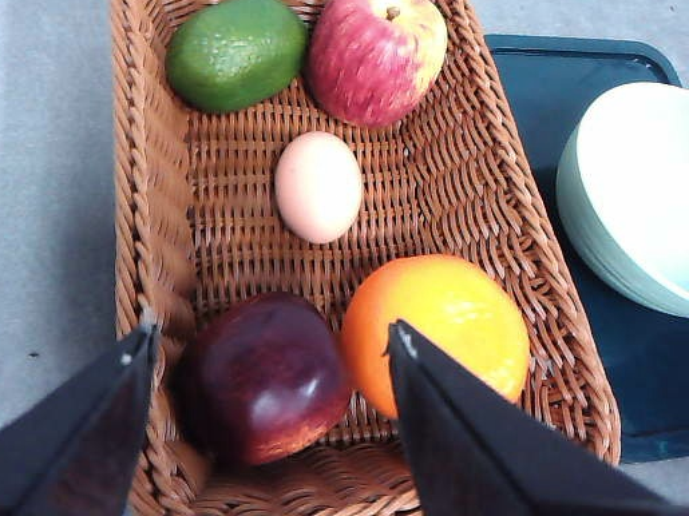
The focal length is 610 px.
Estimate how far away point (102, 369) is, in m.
0.104
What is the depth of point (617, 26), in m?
0.468
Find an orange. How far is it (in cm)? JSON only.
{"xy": [440, 294], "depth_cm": 25.0}
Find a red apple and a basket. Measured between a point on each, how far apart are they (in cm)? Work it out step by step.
Red apple: pixel (381, 38), depth ≈ 29.7 cm
Basket: pixel (205, 242), depth ≈ 30.3 cm
Difference across the image ≈ 13.3 cm
Depth difference = 30.3 - 29.7 = 0.6 cm
Straight-line distance = √(difference across the image² + depth difference²) = √(13.3² + 0.6²) = 13.3 cm
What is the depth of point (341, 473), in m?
0.242
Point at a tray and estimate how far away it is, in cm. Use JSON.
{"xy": [553, 75], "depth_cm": 42.4}
